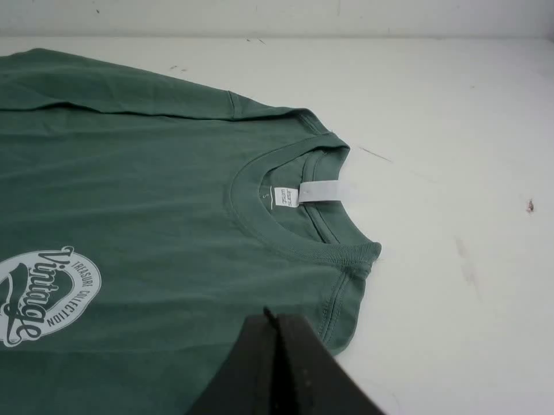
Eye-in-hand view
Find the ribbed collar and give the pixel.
(273,232)

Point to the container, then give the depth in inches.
Not in the image.

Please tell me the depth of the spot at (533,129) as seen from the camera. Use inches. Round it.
22

